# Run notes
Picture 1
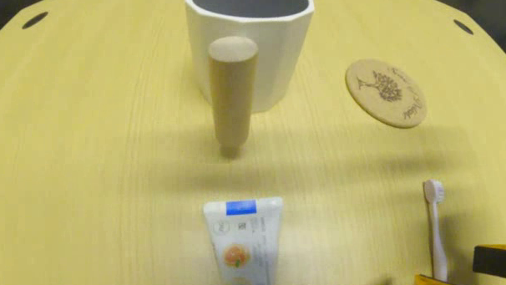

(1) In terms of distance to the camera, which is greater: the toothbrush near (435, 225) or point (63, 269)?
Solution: the toothbrush near (435, 225)
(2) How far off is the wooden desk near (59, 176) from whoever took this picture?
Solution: 177 millimetres
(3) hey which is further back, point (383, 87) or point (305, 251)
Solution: point (383, 87)
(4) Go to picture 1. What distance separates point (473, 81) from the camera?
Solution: 301 millimetres
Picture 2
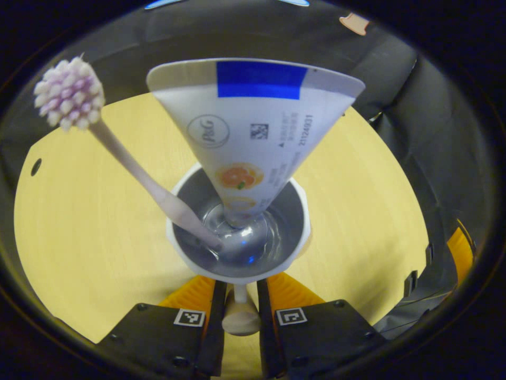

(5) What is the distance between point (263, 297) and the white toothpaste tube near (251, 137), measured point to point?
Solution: 103 millimetres
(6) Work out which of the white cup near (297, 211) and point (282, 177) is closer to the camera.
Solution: point (282, 177)
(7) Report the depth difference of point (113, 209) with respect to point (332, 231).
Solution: -70 millimetres
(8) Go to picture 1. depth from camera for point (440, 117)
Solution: 247 millimetres
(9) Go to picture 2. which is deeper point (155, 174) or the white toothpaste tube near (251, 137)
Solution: point (155, 174)
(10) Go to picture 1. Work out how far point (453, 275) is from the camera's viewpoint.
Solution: 160 millimetres
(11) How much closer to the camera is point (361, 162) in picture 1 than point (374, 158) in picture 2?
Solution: 182 millimetres
